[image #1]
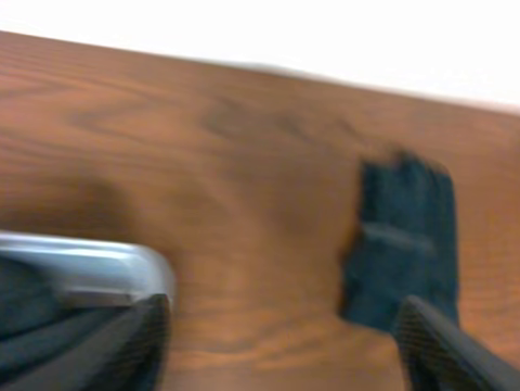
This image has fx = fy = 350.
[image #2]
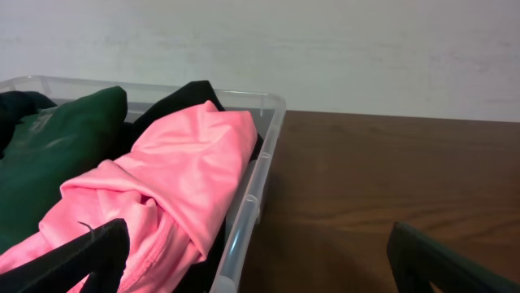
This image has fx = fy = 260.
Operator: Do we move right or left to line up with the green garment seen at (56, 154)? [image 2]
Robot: left
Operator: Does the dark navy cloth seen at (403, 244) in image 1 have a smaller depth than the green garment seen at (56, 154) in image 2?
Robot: no
